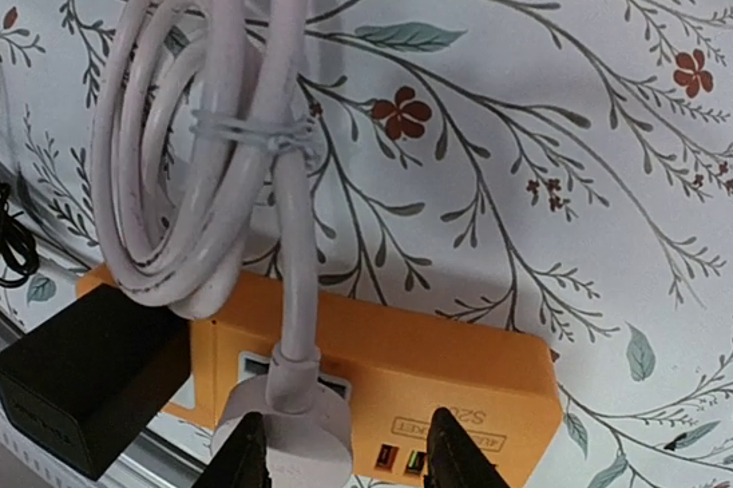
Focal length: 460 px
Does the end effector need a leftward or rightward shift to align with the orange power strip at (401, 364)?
Easy: right.
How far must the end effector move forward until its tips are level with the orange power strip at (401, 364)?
It's 23mm.
